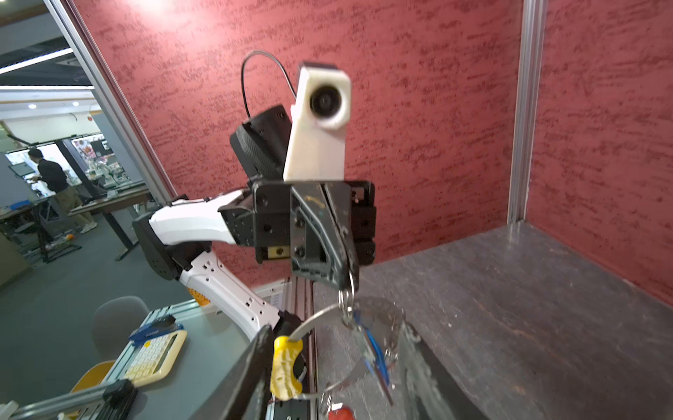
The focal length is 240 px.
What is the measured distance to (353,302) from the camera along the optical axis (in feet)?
0.395

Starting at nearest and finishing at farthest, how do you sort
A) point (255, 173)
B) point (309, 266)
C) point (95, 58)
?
point (309, 266)
point (255, 173)
point (95, 58)

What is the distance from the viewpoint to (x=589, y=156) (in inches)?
21.71

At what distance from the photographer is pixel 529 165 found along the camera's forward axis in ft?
2.352

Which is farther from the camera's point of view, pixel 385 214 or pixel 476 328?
pixel 385 214

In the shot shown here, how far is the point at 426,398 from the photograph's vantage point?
63 millimetres

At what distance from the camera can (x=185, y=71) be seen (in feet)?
1.827

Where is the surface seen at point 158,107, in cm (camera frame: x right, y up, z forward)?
(-42.7, 22.1, 58.0)

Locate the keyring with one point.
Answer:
[286, 366]

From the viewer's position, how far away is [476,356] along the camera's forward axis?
18.47 inches

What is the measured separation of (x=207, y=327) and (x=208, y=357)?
107mm

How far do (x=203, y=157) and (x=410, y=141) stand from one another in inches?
22.60

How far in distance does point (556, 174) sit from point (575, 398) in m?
0.501

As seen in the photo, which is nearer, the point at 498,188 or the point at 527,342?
the point at 527,342

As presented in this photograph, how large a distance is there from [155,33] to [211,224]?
0.478m

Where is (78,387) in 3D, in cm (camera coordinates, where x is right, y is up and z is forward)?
(-88.9, -60.3, 82.4)

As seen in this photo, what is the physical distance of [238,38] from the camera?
0.543 m

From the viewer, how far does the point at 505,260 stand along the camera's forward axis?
65.2cm
